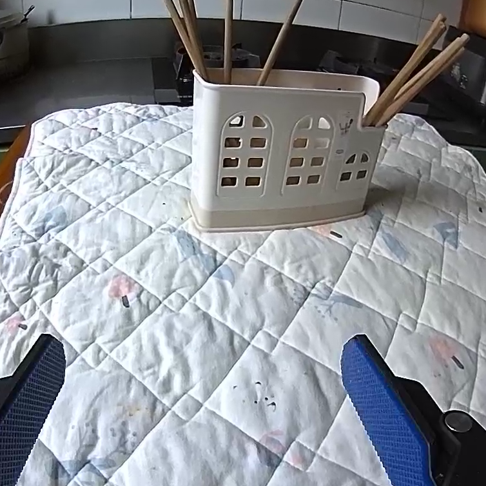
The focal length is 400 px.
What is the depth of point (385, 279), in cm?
33.8
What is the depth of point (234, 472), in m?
0.201
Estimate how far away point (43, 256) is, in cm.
34.1
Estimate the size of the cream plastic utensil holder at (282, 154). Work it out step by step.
Actual size ≈ 15.9 cm
Opposite edges: (285, 227), (289, 70)
Size in the image = √((289 − 285)² + (227 − 70)²) = 157 px
